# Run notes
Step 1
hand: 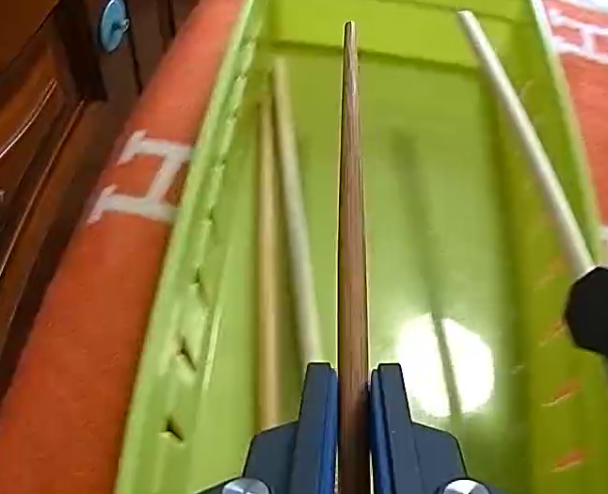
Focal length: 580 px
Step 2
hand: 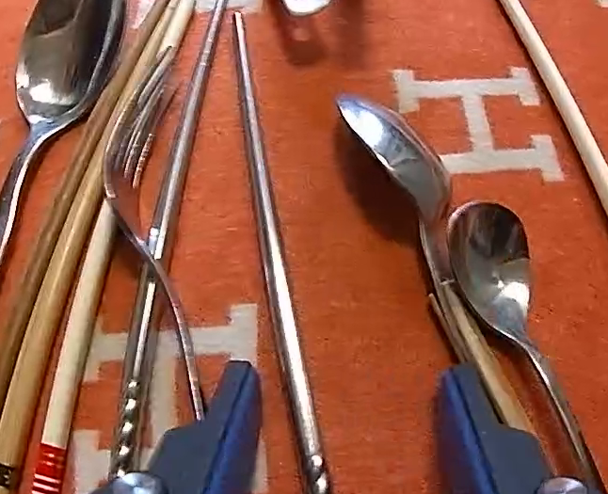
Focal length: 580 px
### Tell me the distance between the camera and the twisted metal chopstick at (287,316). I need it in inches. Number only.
5.3

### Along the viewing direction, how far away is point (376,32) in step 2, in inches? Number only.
7.1

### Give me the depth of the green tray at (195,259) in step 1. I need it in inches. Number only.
6.1

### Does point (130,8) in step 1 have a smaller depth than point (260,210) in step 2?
no

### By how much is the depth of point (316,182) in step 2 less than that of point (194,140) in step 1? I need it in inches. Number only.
2.6

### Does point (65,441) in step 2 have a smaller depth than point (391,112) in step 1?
yes

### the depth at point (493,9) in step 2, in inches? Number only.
7.3

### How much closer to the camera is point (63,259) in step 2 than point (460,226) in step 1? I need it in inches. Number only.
2.5

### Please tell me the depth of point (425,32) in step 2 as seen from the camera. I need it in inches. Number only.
7.1

